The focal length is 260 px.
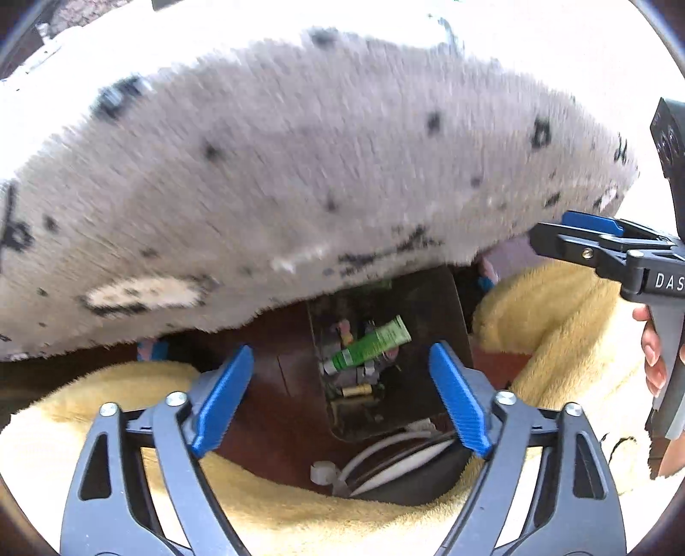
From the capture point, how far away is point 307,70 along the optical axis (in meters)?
0.081

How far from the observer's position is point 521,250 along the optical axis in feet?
1.923

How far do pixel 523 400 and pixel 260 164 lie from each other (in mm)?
363

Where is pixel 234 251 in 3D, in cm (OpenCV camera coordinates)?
(-5.9, -1.3, 13.5)

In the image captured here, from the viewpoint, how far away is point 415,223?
0.573 feet

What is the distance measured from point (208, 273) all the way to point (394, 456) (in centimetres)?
33.8

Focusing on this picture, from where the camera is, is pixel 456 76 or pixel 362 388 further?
pixel 362 388

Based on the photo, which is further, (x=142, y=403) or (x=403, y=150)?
(x=142, y=403)

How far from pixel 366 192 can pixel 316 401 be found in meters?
0.456

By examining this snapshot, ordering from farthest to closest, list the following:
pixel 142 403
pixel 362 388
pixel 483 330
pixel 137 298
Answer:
pixel 362 388 → pixel 483 330 → pixel 142 403 → pixel 137 298

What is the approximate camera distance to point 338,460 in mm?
431

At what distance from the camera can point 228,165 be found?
9.3cm

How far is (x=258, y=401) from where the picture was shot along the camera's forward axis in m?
0.465

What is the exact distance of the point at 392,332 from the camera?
1.488 feet

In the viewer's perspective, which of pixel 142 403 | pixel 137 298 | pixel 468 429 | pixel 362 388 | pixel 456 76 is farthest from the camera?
pixel 362 388

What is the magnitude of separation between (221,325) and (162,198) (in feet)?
0.510

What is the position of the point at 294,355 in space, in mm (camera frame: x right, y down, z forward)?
(-96, 159, 501)

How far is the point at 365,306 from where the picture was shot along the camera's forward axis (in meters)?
0.500

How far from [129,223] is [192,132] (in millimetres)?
52

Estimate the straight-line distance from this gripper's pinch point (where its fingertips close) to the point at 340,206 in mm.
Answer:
70

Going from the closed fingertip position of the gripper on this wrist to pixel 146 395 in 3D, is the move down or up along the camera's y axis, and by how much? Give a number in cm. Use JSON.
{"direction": "down", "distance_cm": 8.7}

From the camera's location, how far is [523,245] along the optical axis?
0.594m

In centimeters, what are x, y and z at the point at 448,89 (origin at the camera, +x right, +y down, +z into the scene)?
(5.1, -9.1, 9.7)

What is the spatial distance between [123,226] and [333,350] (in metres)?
0.430

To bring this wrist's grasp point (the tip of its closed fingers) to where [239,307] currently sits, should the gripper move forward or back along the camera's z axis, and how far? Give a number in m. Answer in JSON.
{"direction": "forward", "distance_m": 0.073}

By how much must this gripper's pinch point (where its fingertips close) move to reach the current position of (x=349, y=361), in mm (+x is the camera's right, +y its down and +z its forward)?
(12, 122, 333)
